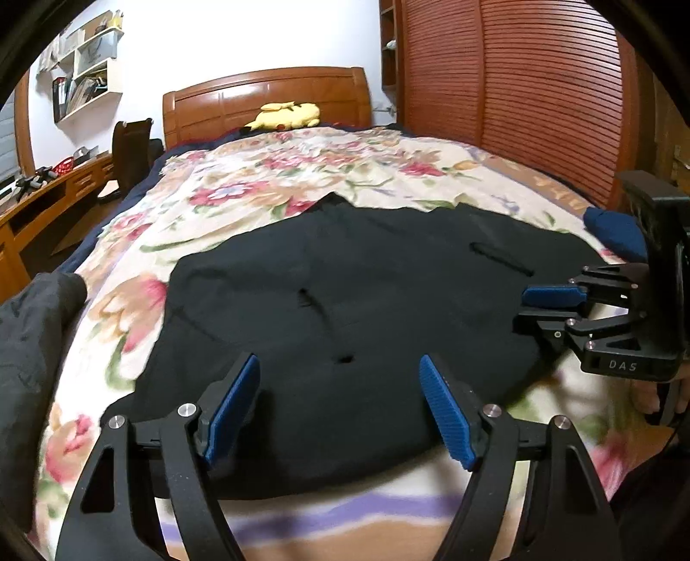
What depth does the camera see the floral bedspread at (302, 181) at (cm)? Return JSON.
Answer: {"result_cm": 61.4}
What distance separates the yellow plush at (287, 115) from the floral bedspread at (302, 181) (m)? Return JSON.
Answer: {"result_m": 1.023}
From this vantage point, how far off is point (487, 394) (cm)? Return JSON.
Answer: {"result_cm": 13.4}
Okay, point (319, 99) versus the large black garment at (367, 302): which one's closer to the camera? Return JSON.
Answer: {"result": "large black garment at (367, 302)"}
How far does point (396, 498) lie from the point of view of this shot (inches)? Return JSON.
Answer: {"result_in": 4.5}
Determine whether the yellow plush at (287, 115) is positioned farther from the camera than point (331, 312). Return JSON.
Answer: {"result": true}
